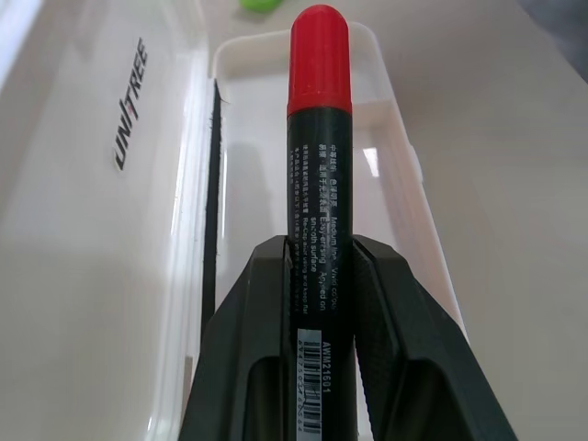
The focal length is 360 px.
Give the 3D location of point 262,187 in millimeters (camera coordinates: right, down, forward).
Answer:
(-14, -16, 166)

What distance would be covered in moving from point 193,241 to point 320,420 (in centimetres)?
9.7

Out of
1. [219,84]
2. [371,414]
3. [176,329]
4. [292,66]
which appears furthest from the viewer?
[219,84]

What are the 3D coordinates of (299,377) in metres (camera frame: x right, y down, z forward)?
(0.001, 0.034, 0.080)

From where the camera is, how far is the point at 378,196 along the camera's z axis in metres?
0.158

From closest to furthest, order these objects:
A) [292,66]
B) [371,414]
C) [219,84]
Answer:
[371,414] < [292,66] < [219,84]

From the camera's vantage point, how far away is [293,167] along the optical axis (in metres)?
0.091

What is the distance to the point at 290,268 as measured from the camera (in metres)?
0.083

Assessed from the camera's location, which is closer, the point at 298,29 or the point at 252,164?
the point at 298,29

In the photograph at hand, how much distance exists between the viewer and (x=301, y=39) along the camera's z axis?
0.097 metres

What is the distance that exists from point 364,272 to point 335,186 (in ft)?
0.073

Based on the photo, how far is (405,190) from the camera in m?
0.153

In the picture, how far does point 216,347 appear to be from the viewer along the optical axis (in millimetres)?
61

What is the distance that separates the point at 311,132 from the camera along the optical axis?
0.089 metres

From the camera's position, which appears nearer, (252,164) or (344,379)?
(344,379)

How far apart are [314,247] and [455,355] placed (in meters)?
0.037

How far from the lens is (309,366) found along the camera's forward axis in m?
0.080

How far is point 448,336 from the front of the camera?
0.204 feet

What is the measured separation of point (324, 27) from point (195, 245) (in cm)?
9.9

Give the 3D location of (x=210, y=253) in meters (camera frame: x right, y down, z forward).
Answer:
(-0.035, 0.013, 0.155)

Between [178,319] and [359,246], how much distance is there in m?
0.086

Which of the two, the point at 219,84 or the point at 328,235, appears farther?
the point at 219,84

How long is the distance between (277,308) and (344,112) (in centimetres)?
5.4
